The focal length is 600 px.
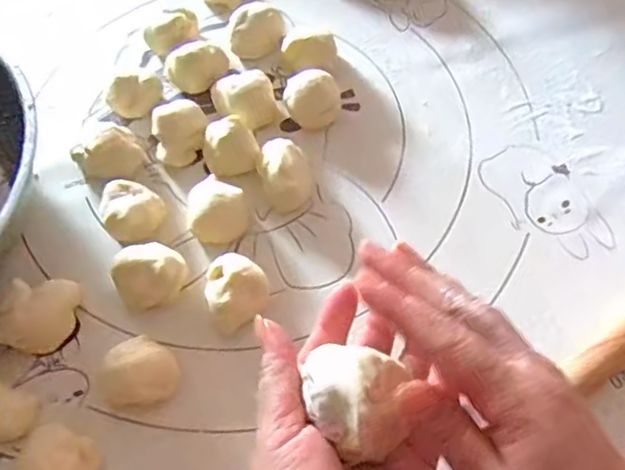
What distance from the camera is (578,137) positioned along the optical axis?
451 millimetres

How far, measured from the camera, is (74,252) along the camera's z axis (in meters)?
0.426

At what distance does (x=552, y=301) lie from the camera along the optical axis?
38.5 centimetres

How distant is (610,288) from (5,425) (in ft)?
1.239

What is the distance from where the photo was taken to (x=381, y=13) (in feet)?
1.719

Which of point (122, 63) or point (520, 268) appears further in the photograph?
point (122, 63)

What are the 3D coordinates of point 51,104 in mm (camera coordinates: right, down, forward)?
(-212, -106, 486)

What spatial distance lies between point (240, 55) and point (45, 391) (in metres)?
0.290

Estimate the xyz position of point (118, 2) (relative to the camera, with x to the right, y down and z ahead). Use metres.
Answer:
(-0.178, -0.213, 0.549)

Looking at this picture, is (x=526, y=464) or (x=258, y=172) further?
(x=258, y=172)

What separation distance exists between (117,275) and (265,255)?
0.096 m

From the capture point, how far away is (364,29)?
20.21 inches

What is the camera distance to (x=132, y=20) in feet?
1.773

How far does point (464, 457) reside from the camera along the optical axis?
0.769ft

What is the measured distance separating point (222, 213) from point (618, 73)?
33.1 centimetres

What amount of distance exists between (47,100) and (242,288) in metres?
0.252

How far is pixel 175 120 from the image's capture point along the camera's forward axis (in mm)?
442

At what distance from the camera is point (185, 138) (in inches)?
17.56

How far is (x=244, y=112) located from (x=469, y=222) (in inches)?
7.23

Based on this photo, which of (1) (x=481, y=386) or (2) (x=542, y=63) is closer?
(1) (x=481, y=386)

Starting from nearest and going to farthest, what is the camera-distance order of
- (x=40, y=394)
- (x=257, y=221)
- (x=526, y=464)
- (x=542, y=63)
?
1. (x=526, y=464)
2. (x=40, y=394)
3. (x=257, y=221)
4. (x=542, y=63)

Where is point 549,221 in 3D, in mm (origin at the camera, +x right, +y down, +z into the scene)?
(164, -9, 416)

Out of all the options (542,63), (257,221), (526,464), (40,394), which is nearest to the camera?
(526,464)
